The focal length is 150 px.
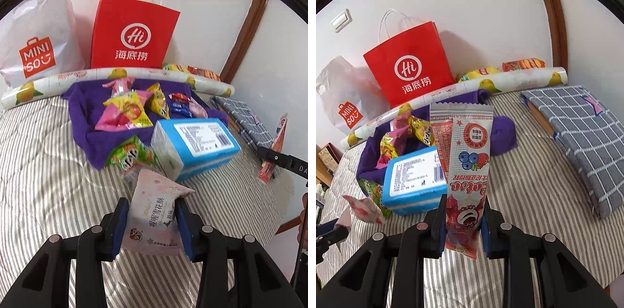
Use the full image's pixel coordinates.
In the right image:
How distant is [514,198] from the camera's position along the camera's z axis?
207 mm

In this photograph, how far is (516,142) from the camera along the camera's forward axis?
271mm

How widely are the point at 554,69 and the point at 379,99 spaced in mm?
606

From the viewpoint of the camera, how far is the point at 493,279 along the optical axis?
0.134 metres

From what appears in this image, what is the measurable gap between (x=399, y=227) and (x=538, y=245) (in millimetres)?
227

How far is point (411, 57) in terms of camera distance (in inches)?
12.91

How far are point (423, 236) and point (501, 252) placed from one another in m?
0.042

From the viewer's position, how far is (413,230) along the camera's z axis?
0.068 meters

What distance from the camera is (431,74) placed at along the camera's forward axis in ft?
1.256

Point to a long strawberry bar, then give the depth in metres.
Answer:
[466, 170], 0.080 metres

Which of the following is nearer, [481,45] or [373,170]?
[373,170]

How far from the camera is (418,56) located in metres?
0.331

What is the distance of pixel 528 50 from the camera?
1.506 feet

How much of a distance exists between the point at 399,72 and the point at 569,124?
460 mm

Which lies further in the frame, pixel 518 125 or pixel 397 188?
pixel 518 125

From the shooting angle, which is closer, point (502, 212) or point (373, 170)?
point (502, 212)

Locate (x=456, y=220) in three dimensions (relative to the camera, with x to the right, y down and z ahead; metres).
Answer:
(-0.009, 0.043, 0.086)

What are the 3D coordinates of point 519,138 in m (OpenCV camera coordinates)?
(0.101, -0.032, 0.286)
